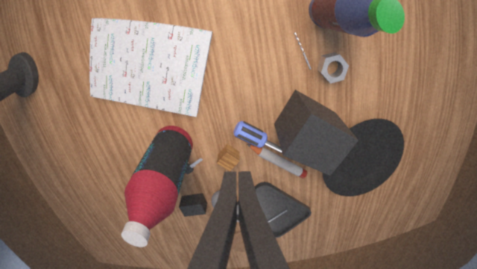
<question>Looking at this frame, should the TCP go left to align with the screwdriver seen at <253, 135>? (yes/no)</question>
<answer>No.</answer>
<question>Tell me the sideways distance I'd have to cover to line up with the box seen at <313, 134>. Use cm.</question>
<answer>Close to 9.3 centimeters right.</answer>
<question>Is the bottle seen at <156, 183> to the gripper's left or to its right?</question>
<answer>left</answer>
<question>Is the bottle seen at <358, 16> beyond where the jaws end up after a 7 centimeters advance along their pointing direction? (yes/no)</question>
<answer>Yes.</answer>
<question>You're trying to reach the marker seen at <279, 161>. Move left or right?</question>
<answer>My answer: right.</answer>
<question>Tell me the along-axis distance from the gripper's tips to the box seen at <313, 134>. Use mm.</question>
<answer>About 151 millimeters.</answer>
